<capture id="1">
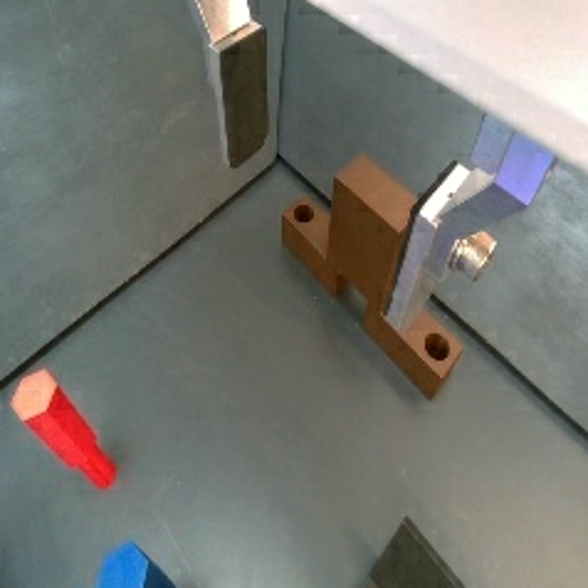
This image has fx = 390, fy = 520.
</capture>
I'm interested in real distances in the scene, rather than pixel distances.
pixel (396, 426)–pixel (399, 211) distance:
12.5 centimeters
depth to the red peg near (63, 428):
21.4 centimeters
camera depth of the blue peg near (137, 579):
16.4 centimeters
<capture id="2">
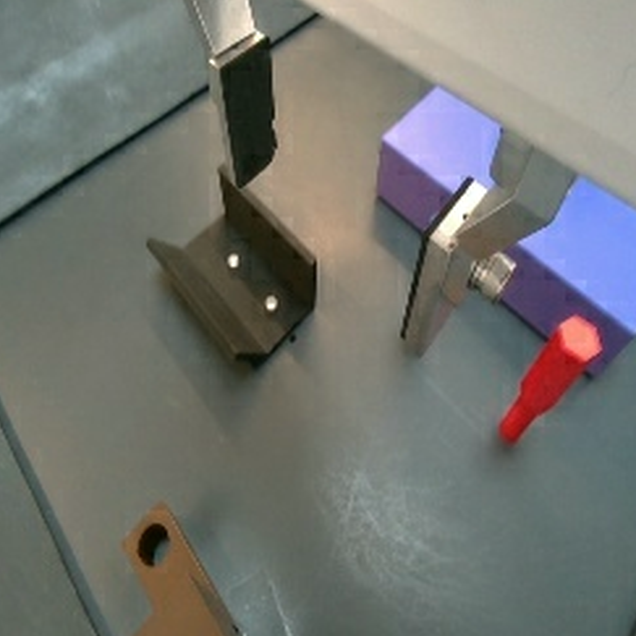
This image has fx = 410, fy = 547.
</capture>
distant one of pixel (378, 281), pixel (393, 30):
Pixel (378, 281)
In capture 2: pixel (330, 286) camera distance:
37.1 centimeters
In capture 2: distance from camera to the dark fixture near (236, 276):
36.2 centimeters
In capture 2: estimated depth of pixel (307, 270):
32.7 centimeters
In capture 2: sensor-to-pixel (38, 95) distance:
40.4 centimeters
